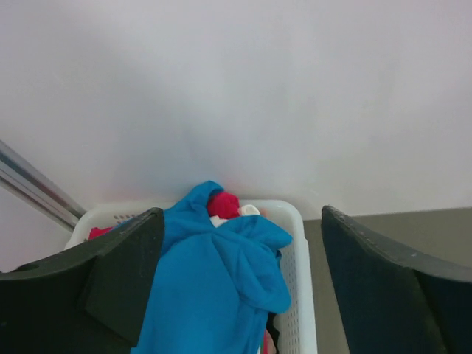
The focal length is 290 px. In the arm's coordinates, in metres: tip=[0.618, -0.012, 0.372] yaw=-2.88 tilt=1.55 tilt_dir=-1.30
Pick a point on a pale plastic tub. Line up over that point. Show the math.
Pale plastic tub: at (296, 324)
Spot straight below the gripper: (273, 333)
Error right in the picture ≈ 0.029 m
Error up in the picture ≈ -0.001 m
Picture right, in the arm's axes = (cos(yaw), sin(yaw)) = (cos(-2.88), sin(-2.88)) = (-0.966, -0.259)
Picture up, in the arm's axes = (-sin(yaw), cos(yaw)) = (0.259, -0.966)
Move = error right × picture right + error up × picture up = 0.029 × (-0.966, -0.259) + (-0.001) × (0.259, -0.966) = (-0.028, -0.007) m
Goal = tip + move = (0.618, -0.012) + (-0.028, -0.007) = (0.590, -0.019) m
Length of the move = √((-0.028)² + (-0.007)²) = 0.029 m
Lined up before the move (within 0.02 m)? 0.029 ≥ 0.02, so no
